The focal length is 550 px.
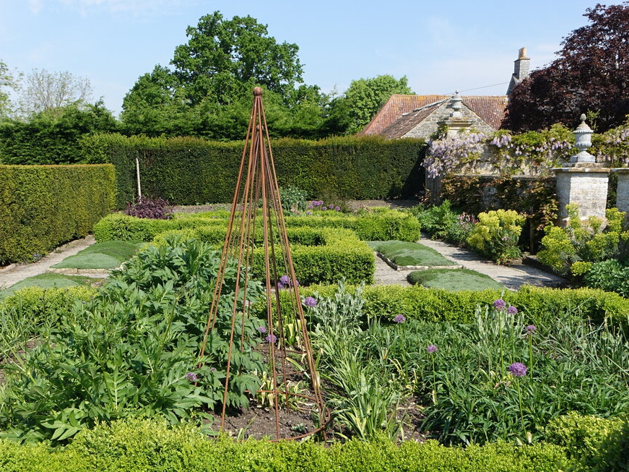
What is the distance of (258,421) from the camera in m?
3.68

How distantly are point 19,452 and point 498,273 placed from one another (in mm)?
8337

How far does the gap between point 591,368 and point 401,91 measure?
180 feet

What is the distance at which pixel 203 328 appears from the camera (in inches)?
151

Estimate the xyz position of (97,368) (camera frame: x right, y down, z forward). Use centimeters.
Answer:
(-122, 74, 298)

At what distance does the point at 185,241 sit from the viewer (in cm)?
489

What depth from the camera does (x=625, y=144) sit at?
13.8 m

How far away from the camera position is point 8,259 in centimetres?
1049

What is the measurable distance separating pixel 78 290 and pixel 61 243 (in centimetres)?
877

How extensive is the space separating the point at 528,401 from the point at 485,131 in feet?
67.4

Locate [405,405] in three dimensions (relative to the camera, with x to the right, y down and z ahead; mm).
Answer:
(656, 1225, 3940)

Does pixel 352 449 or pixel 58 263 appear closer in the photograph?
pixel 352 449

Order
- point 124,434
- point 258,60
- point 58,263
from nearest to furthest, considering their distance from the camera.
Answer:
point 124,434 → point 58,263 → point 258,60

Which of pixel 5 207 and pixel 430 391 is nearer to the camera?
pixel 430 391

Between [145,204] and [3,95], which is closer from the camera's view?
[145,204]

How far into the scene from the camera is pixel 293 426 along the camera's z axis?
3593mm

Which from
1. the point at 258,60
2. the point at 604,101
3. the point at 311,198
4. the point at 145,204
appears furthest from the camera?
the point at 258,60

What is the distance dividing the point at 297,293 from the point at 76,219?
12.4 m

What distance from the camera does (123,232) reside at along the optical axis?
12649 mm

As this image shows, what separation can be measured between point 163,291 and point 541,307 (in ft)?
12.3

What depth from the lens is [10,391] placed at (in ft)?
11.2

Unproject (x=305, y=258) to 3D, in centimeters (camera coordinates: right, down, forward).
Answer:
(-14, 33, 791)

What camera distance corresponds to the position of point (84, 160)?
18.7 meters
